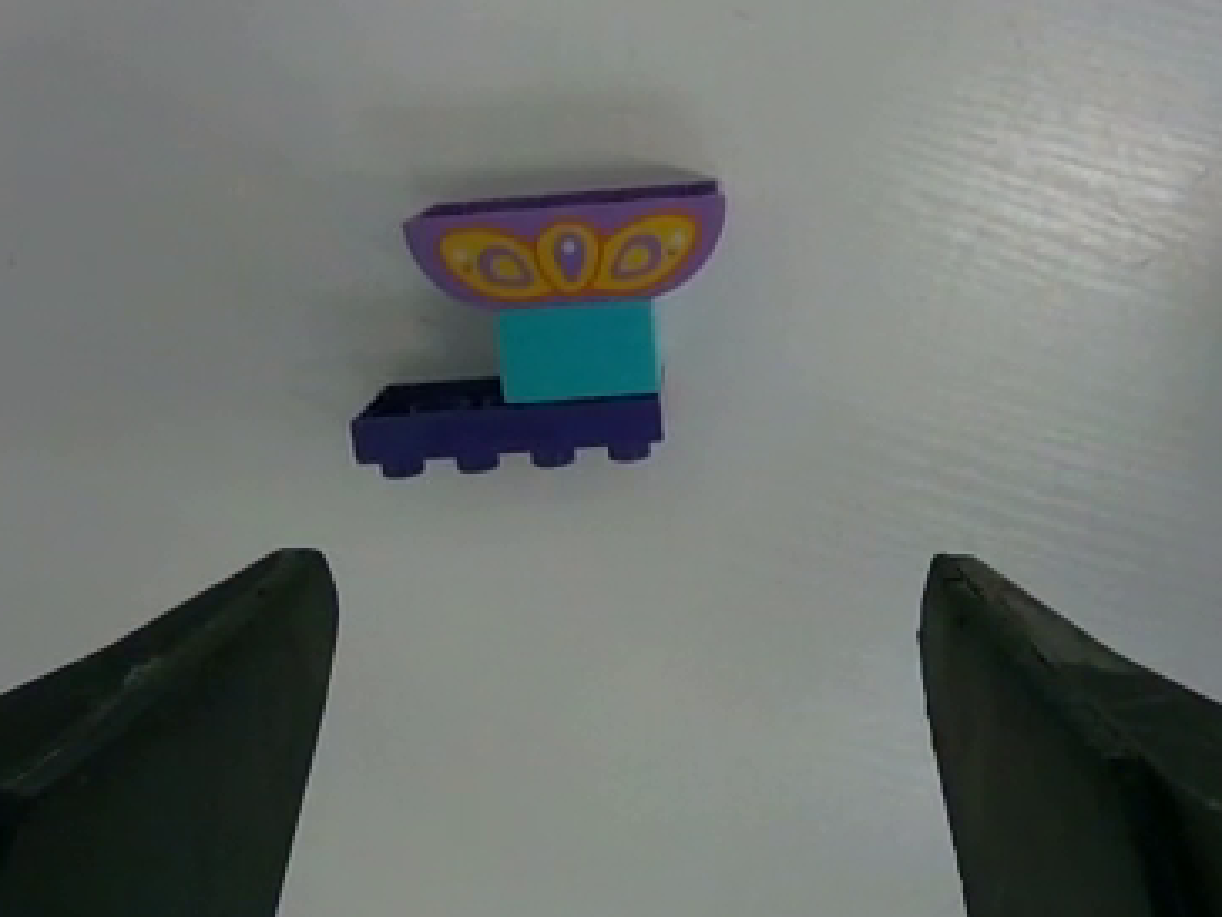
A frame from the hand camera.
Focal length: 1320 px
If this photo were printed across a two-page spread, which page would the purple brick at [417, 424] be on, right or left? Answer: Left
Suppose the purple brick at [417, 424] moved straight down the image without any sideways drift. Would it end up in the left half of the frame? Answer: Yes
